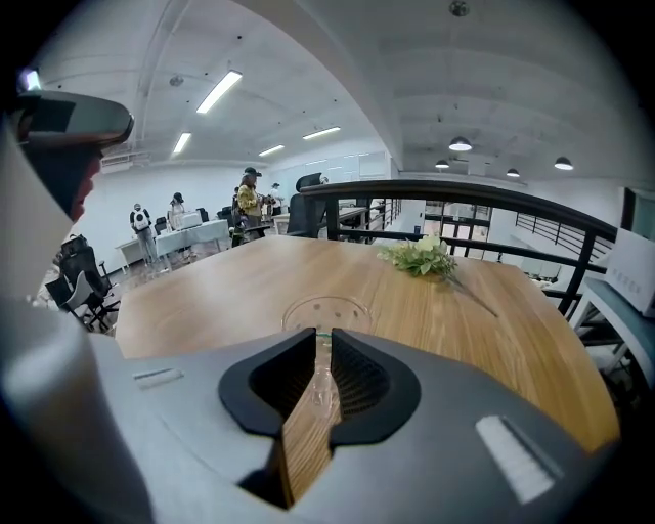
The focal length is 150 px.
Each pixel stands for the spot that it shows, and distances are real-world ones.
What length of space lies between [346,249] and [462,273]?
41.7cm

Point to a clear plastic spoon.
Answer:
(321, 381)

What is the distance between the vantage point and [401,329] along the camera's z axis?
0.238 meters

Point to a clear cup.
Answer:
[325, 313]

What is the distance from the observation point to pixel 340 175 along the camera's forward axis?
5.051m

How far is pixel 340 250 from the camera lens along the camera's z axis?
0.616m

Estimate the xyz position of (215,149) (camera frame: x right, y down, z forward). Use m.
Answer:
(-3.955, -3.843, 4.160)

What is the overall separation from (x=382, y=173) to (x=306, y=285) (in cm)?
549.3

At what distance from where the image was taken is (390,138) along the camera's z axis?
268.6 cm

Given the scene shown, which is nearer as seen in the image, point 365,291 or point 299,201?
point 365,291

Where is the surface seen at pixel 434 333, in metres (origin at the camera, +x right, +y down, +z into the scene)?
(0.184, 0.129, 0.216)

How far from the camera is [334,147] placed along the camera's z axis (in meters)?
4.809

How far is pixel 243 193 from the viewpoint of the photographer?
2.015 metres

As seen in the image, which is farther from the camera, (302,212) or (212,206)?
(212,206)

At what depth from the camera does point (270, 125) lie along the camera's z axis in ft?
13.416

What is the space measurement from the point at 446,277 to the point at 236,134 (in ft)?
21.962

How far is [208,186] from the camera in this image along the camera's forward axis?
4.594 meters

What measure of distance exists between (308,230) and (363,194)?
0.406 m

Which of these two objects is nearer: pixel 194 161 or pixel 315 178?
pixel 315 178
